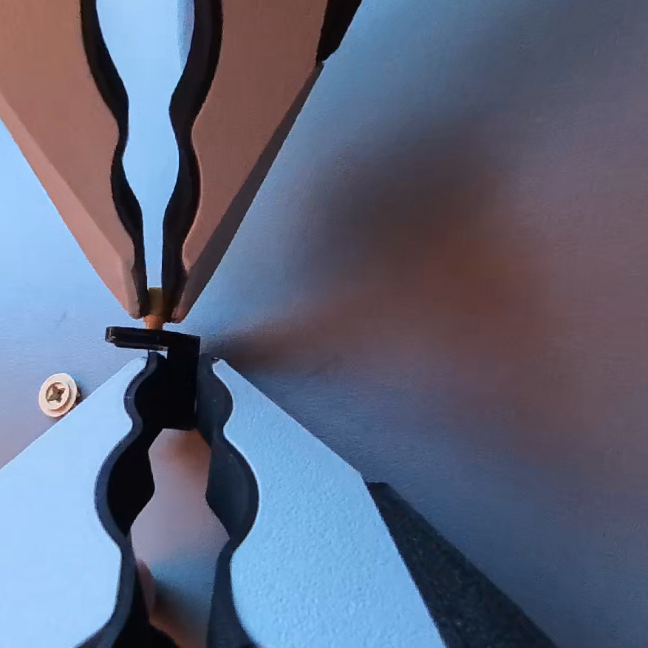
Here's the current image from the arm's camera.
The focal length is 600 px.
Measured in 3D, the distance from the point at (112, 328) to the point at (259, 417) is 0.053 m.
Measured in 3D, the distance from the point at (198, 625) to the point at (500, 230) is 0.112 m.
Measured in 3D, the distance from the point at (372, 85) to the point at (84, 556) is 0.142 m.
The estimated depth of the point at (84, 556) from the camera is 0.072 m.
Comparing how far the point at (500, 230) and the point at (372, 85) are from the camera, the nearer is the point at (500, 230).
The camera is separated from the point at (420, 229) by 0.155 m.
